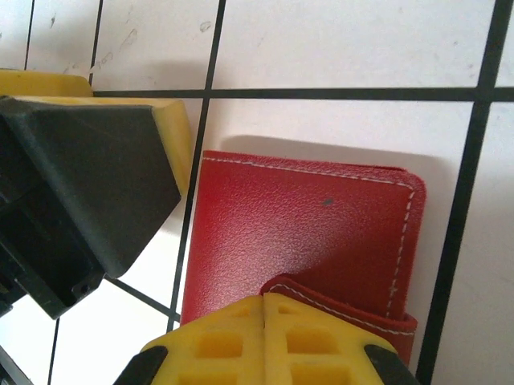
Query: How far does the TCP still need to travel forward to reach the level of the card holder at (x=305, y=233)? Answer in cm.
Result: 1.4 cm.
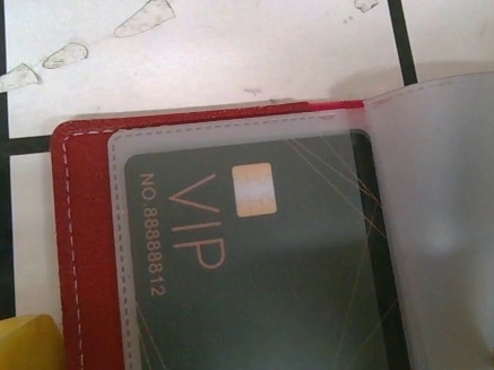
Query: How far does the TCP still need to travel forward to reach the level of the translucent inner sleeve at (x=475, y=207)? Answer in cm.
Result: 1.5 cm.
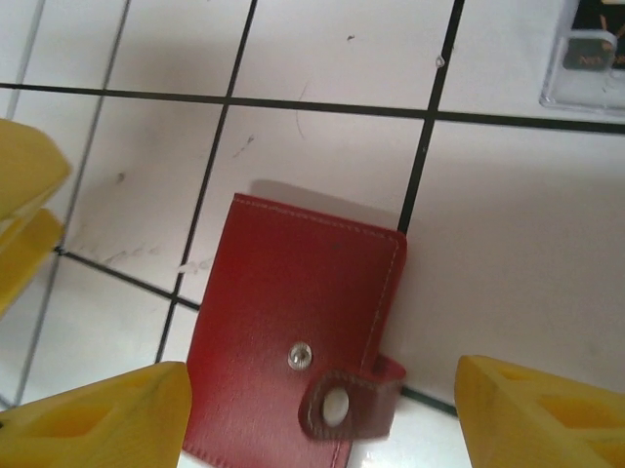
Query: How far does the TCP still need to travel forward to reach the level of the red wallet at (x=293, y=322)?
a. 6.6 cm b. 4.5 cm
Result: b. 4.5 cm
